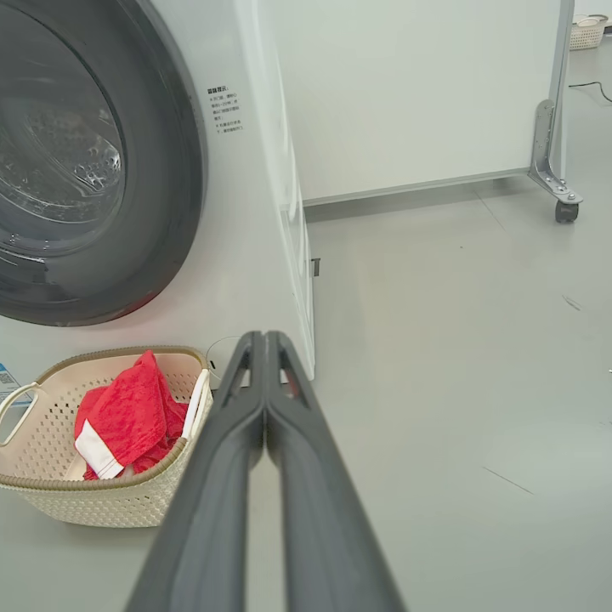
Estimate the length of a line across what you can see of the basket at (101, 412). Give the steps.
Real span ≈ 25.1 cm
Opposite edges: (56, 519), (129, 348)
Apparent span = √((129 - 56)² + (519 - 348)²) = 186 px
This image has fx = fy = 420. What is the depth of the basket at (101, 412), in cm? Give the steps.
Depth = focal length · real span / apparent span = 420 · 25.1 / 186 = 56.7 cm
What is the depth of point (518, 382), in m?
0.604
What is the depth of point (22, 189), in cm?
55.1
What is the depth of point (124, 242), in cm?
51.0
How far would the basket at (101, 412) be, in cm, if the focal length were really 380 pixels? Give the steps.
Depth = focal length · real span / apparent span = 380 · 25.1 / 186 = 51.3 cm
